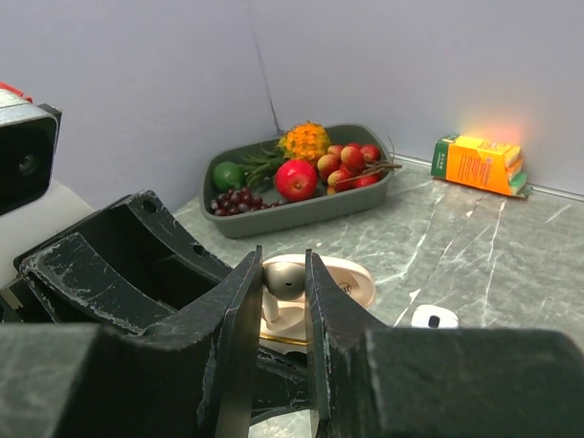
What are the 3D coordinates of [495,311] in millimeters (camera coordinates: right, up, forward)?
(258, -117, 471)

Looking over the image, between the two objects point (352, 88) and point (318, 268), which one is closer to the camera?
point (318, 268)

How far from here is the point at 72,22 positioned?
1.911 ft

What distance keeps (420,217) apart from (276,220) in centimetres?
24.3

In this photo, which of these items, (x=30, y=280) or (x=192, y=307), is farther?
(x=30, y=280)

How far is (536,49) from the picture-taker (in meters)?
0.535

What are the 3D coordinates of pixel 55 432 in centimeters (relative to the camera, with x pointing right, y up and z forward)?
(-1.8, -1.6, 2.9)

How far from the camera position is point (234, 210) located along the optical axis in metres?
0.657

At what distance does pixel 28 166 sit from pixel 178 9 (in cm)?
67.9

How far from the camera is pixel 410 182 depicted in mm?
712

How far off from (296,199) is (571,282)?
427 millimetres

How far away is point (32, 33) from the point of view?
550mm

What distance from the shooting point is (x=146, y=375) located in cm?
3.1

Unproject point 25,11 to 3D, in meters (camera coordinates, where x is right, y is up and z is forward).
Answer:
(-0.382, 0.298, 0.537)

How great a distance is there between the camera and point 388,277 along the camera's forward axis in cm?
54.5

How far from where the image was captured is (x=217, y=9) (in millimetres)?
763

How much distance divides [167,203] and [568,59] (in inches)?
29.35

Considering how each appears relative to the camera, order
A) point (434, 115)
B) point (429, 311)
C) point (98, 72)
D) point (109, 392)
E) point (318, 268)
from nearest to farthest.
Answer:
point (109, 392) → point (318, 268) → point (429, 311) → point (98, 72) → point (434, 115)

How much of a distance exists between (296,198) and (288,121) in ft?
1.154

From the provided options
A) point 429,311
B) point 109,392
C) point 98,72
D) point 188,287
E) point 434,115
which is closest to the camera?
point 109,392

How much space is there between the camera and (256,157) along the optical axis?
76.6 centimetres

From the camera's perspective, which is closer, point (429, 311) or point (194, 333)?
point (194, 333)

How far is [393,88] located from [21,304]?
0.715m
